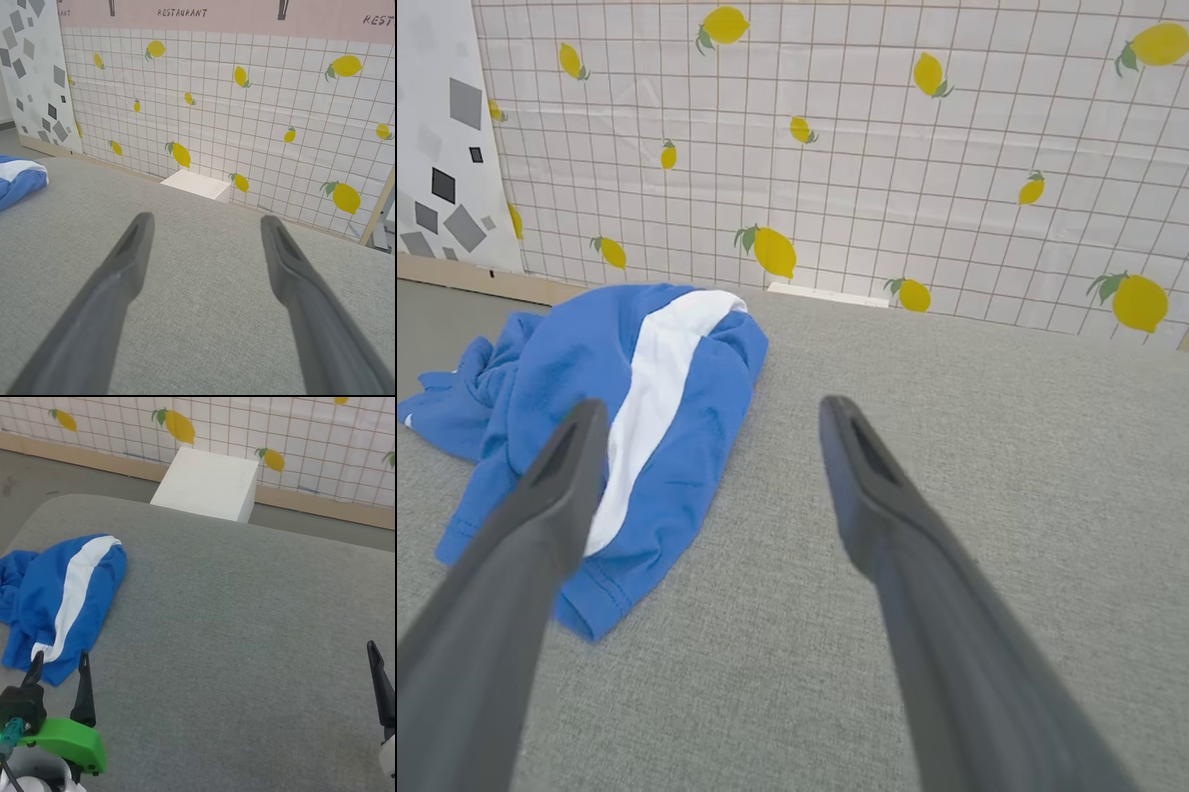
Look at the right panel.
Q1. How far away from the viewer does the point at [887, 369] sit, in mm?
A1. 400 mm

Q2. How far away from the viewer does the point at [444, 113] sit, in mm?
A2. 929 mm

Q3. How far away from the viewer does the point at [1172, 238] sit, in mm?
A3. 881 mm

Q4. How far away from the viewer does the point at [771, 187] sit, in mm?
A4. 930 mm

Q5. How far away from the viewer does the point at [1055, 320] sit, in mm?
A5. 969 mm

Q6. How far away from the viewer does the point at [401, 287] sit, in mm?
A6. 1198 mm

